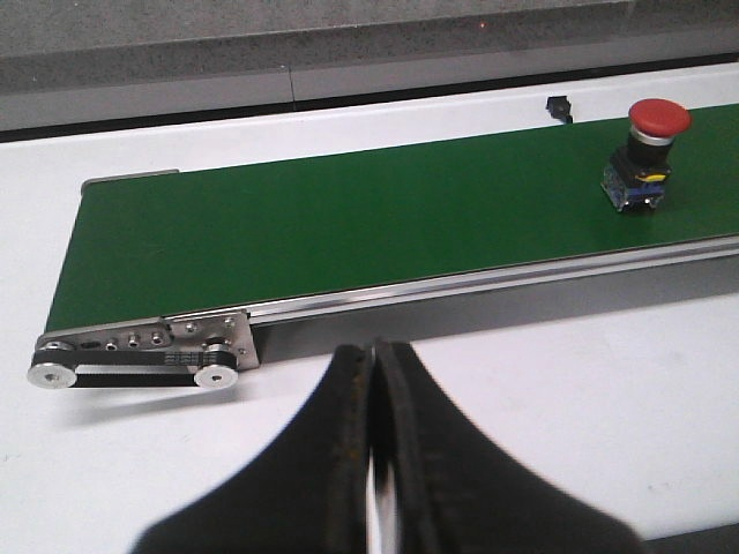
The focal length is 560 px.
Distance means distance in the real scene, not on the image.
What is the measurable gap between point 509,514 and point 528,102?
63.6 cm

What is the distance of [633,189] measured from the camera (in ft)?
1.310

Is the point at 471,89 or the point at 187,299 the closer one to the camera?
the point at 187,299

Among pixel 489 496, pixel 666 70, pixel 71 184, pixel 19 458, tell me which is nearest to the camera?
pixel 489 496

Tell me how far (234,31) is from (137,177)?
0.206 meters

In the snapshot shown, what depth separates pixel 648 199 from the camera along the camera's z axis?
1.338ft

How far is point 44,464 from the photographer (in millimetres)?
374

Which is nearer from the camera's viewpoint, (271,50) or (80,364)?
(80,364)

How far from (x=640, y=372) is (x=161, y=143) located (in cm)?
50.9

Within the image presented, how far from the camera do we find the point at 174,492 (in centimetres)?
35.9

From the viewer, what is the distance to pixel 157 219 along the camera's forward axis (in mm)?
431

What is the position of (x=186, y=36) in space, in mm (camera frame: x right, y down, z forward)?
(-186, -218, 578)

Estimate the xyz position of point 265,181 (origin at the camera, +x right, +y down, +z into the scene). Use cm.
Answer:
(-8.5, -5.6, 45.8)

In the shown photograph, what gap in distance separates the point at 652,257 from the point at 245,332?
28.8 centimetres

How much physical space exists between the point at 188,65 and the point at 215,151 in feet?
0.303

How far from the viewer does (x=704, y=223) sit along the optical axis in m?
0.407

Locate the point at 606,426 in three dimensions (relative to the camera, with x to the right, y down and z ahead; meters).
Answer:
(0.157, 0.116, 0.378)

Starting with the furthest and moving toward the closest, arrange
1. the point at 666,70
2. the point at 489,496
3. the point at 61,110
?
the point at 666,70 > the point at 61,110 > the point at 489,496

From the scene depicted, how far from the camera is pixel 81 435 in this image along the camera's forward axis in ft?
1.271

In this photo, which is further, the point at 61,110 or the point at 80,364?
the point at 61,110

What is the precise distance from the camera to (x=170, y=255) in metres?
0.405

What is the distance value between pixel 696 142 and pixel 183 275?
1.370 ft

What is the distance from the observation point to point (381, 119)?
2.073 ft
